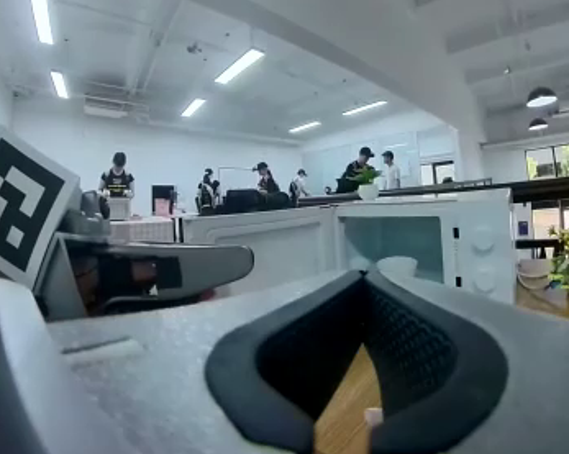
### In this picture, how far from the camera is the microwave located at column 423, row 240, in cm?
I'd say 71.9 cm.

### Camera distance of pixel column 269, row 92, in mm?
About 4921 mm.

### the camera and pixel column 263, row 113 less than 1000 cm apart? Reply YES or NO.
YES.

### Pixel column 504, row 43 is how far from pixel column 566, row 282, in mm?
It's about 4687 mm.

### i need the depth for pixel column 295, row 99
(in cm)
Its depth is about 513.1 cm.

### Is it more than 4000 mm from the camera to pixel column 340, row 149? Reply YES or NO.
YES.

